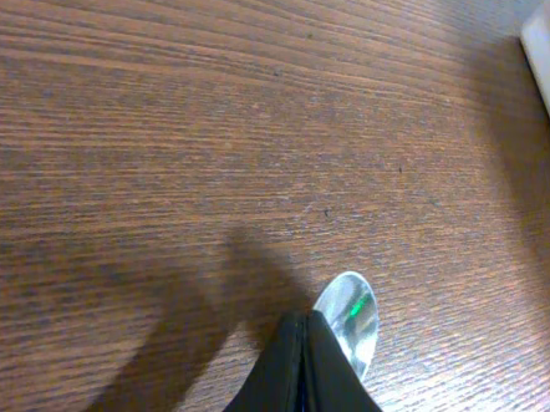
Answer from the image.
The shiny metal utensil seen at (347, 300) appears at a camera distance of one hundred twenty-four millimetres.
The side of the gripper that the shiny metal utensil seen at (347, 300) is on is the right.
